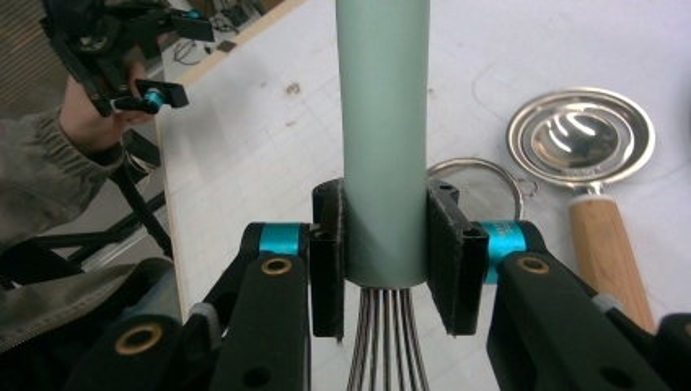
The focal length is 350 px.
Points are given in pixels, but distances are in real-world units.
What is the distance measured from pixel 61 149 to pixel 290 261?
0.423 meters

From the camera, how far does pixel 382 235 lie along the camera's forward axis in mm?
96

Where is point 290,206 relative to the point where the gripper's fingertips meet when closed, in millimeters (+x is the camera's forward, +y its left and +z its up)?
(172, 53, 0)

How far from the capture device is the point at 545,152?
0.680 feet

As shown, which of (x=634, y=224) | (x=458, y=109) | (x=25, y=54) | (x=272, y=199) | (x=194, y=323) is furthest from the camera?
(x=25, y=54)

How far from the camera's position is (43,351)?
1.107ft

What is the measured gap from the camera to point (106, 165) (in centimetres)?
41.1

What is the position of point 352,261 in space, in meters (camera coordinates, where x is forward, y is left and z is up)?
(0.102, -0.002, -0.019)

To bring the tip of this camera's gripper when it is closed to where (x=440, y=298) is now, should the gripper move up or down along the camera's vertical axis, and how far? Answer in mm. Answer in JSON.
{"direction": "down", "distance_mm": 19}

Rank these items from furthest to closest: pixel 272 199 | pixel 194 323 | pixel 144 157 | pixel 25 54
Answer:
pixel 25 54 → pixel 144 157 → pixel 272 199 → pixel 194 323

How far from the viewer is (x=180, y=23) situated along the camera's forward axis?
36.0 centimetres

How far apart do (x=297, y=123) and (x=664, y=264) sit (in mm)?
285

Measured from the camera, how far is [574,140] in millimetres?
203

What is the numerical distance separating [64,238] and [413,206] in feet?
5.624

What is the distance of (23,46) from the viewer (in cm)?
209.4

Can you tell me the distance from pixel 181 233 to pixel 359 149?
0.916 ft

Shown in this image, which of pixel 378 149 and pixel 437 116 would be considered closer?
pixel 378 149

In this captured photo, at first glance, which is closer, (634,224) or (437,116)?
(634,224)

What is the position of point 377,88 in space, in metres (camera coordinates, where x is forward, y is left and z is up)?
(0.090, -0.008, 0.027)

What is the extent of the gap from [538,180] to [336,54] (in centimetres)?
25.9

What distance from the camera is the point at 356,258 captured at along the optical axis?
10.0 centimetres

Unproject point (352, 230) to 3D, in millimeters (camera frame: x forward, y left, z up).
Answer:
(100, -2, -10)

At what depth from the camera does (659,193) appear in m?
0.181

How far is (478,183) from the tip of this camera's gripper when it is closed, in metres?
0.138

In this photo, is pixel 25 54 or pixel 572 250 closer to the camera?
pixel 572 250

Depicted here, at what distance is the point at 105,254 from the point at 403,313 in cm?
178.7

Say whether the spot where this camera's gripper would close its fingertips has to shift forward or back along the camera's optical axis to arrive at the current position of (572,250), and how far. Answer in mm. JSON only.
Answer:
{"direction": "forward", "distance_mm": 69}
